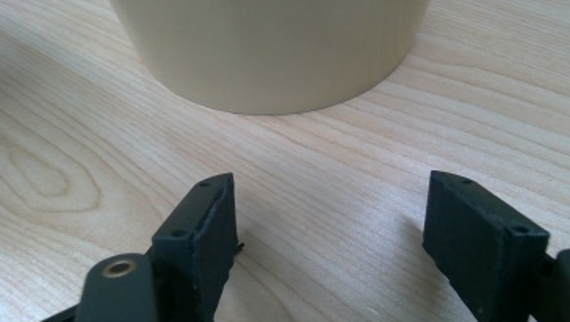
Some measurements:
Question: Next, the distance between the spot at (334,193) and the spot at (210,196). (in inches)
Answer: About 2.0 in, straight-line.

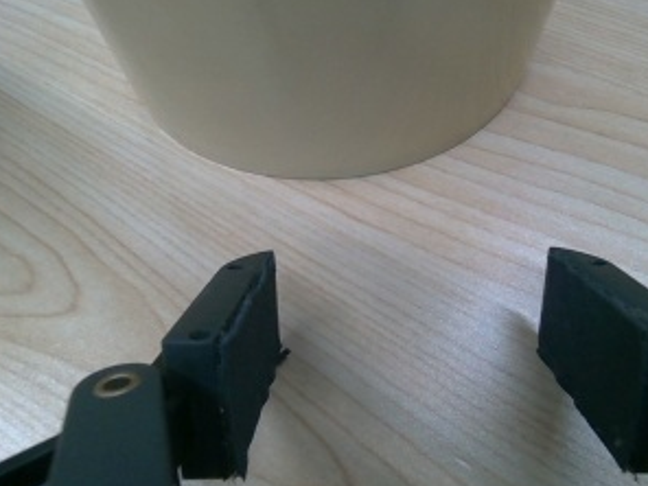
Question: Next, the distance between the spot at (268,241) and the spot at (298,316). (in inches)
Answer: About 0.9 in, straight-line.

